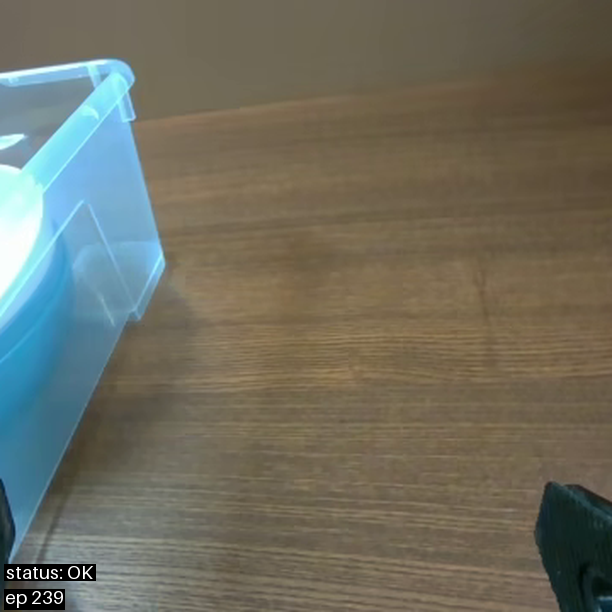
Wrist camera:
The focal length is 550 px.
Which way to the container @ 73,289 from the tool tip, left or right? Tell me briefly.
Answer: From what I can see, left.
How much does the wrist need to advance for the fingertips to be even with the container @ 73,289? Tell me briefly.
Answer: 19.3 centimeters ahead.
